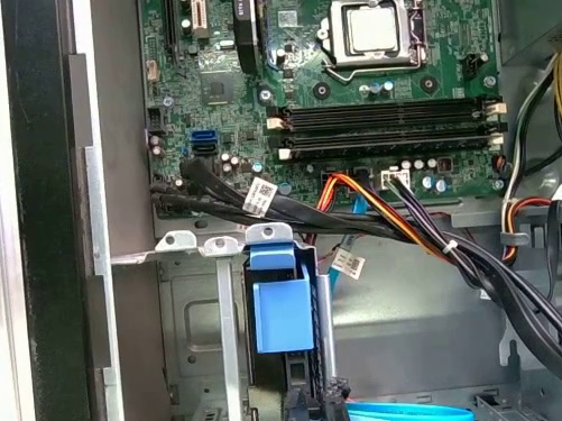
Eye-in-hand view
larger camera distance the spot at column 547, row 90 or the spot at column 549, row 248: The spot at column 547, row 90
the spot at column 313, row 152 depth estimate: 11.0in
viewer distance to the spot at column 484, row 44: 12.3in
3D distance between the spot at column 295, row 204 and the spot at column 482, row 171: 6.1in
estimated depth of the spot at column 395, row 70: 12.2in
